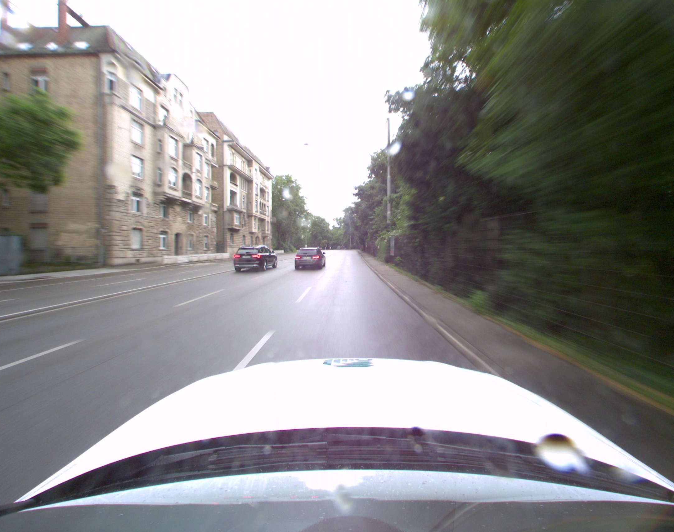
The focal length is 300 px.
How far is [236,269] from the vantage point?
18.7 meters

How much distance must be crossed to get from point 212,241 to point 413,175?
132 ft

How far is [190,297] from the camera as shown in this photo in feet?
31.0

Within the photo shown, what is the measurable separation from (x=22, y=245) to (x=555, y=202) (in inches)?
1455

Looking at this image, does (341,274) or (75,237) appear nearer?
(341,274)

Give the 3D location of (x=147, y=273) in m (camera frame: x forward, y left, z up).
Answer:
(19.53, 12.01, -0.43)

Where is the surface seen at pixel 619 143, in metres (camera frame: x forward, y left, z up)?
(2.12, -2.10, 0.90)

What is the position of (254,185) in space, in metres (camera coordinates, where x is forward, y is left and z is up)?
(58.26, 16.03, 15.72)

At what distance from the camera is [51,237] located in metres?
25.9

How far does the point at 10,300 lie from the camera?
31.8 feet

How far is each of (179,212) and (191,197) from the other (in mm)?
2235

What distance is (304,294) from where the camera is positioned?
9.64m

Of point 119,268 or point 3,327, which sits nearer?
point 3,327

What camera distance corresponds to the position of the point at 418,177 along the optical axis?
8.44 metres

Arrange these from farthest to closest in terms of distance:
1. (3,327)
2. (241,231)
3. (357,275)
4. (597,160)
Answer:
(241,231), (357,275), (3,327), (597,160)

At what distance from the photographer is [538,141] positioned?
103 inches

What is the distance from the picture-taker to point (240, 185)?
53624 mm

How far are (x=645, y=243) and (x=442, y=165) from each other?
572 centimetres

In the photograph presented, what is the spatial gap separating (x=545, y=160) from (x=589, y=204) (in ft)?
2.03

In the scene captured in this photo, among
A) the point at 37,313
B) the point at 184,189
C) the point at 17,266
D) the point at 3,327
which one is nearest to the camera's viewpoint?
the point at 3,327

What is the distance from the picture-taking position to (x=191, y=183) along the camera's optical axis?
1412 inches

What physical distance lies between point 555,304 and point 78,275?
24.5 metres

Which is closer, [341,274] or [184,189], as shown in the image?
[341,274]
